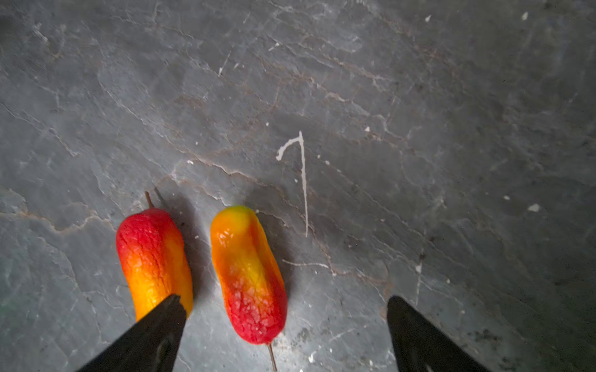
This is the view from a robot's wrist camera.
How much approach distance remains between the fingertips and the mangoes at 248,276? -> Roughly 2.6 centimeters.
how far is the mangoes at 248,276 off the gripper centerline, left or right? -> About 2.2 centimeters to the left.
